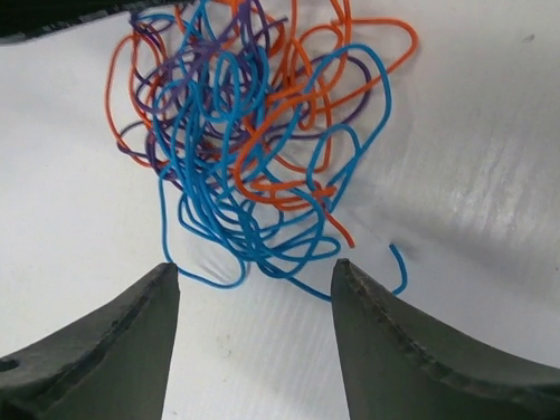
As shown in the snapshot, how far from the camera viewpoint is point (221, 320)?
21.2 cm

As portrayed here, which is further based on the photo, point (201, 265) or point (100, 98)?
point (100, 98)

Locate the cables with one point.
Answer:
[254, 120]

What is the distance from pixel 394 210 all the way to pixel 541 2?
0.08 meters

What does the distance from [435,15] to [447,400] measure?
0.463ft

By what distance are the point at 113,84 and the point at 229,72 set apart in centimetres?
8.6

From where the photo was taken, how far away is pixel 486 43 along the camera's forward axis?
0.16m

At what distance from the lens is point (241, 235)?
0.20 metres

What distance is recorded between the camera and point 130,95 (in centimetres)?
23.7

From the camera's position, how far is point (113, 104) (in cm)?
24.4

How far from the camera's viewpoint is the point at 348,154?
180 millimetres

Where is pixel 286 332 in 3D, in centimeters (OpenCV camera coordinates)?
(0.2, 4.9, 19.5)

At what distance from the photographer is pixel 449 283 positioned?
0.16 meters

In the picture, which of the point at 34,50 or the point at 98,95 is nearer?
the point at 98,95

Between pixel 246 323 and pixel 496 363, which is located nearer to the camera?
pixel 496 363

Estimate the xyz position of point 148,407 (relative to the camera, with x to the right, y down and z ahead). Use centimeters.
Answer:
(-2.9, 4.3, 10.4)

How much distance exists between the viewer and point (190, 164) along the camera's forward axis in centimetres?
19.3

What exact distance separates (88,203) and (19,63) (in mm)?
108
